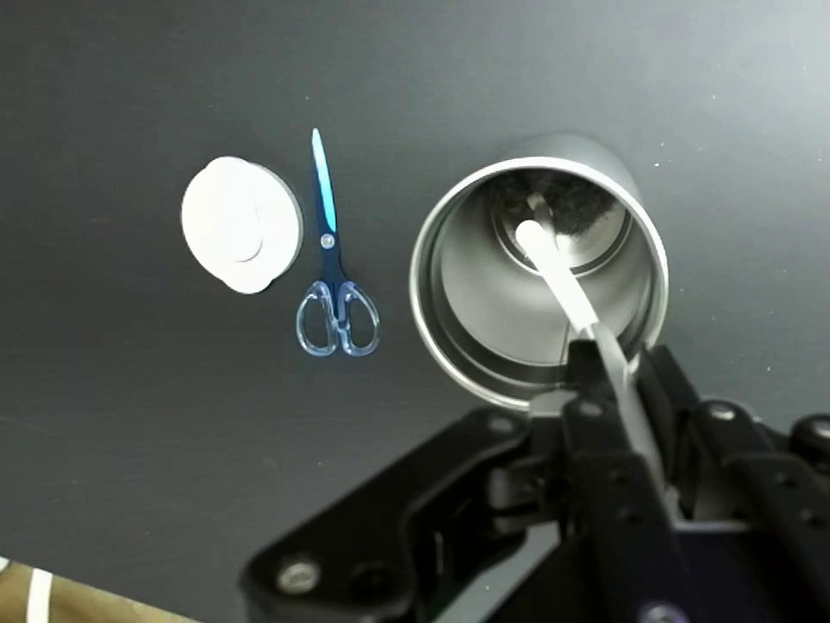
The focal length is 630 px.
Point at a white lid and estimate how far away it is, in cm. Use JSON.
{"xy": [240, 210], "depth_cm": 44.2}
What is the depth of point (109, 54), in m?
0.437
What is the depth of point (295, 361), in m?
0.482
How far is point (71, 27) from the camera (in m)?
0.436
